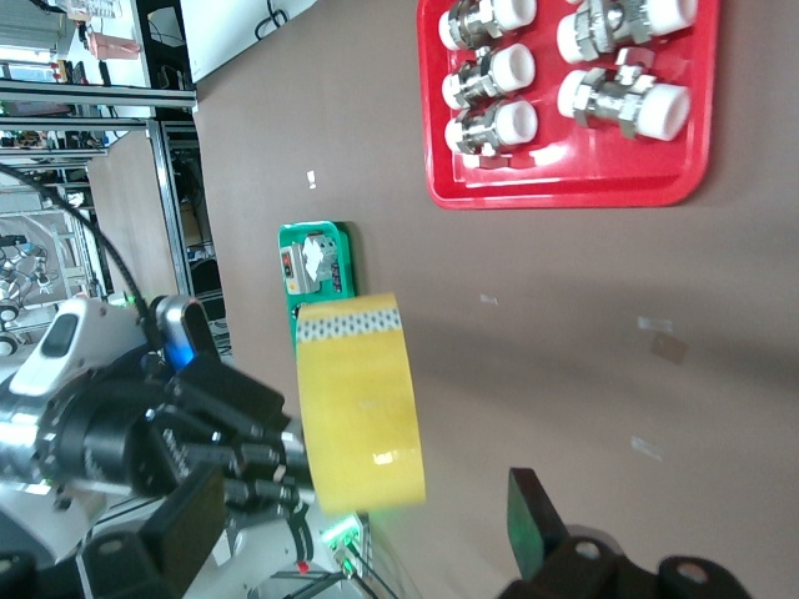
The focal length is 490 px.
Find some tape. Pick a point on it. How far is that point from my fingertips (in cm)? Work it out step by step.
Where the fingertips would meet: at (370, 477), depth ≈ 16.4 cm
Tape: at (362, 398), depth ≈ 21.6 cm
Ahead = object depth - fingertip depth = 21.6 - 16.4 = 5.2 cm
Right of the fingertips ≈ -0.7 cm
Down from the fingertips ≈ -1.6 cm
Total distance = √(ahead² + right² + down²) = √(5.2² + (-0.7)² + (-1.6)²) = 5.5 cm
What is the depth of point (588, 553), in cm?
10.2
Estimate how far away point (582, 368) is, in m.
0.531
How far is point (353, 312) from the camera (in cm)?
23.7
